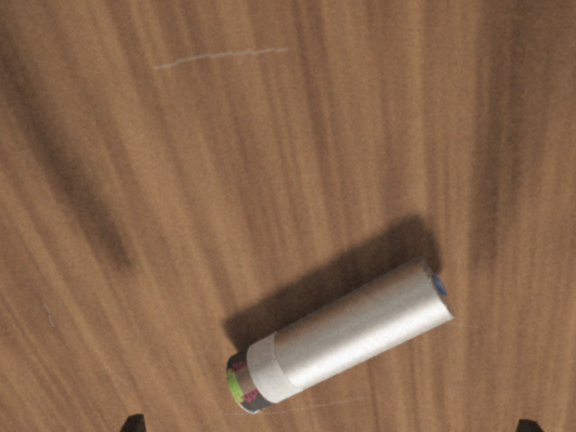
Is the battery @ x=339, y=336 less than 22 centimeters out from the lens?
yep

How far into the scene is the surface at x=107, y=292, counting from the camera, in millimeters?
The surface at x=107, y=292 sits about 142 millimeters away.

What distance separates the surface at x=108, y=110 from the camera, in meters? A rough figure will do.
About 0.11 meters from the camera.

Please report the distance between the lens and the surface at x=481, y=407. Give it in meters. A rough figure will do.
It's roughly 0.17 meters from the lens.

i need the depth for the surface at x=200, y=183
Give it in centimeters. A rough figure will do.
12 centimeters from the camera.

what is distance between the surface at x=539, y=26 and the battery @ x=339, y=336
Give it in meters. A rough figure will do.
It comes to 0.09 meters.

